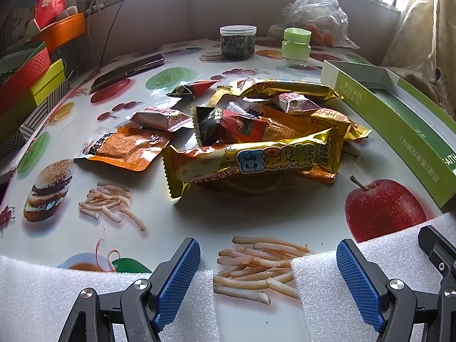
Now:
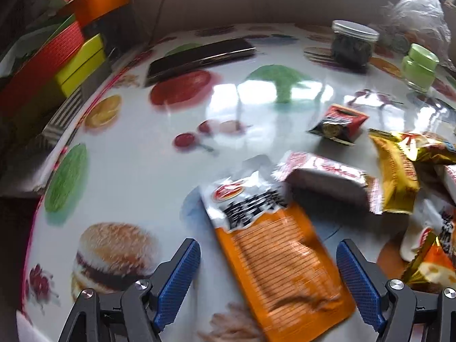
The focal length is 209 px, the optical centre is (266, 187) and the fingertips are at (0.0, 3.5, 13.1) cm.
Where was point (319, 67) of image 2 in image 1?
[206, 63]
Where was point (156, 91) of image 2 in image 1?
[96, 95]
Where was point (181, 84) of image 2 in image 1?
[111, 89]
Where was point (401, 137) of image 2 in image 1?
[237, 84]
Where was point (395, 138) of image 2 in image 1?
[230, 86]
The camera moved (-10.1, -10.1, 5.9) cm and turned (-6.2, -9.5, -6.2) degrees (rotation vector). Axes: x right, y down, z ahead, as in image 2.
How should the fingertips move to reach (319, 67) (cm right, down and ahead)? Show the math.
In image 1: (206, 63)
Lens distortion: too large to triangulate
Depth by eye ≈ 23.9 cm
Right of the camera ≈ 7.0 cm
Down from the camera ≈ -15.9 cm
From the fingertips = (right, down, depth) - fingertips = (7.0, -15.9, 23.9) - (0.0, 3.5, 13.1) = (7.0, -19.4, 10.8) cm
Would the fingertips close on that exact spot? no
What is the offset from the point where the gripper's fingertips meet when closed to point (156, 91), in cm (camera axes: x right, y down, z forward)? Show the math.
In image 1: (96, 95)
Lens distortion: too large to triangulate
Depth by eye ≈ 21.6 cm
Right of the camera ≈ -13.8 cm
Down from the camera ≈ -12.1 cm
From the fingertips = (right, down, depth) - fingertips = (-13.8, -12.1, 21.6) - (0.0, 3.5, 13.1) = (-13.8, -15.6, 8.5) cm
Would the fingertips close on that exact spot? no
